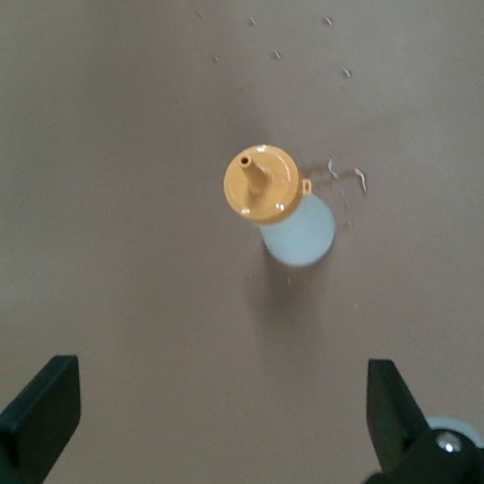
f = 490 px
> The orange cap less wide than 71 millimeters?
Yes
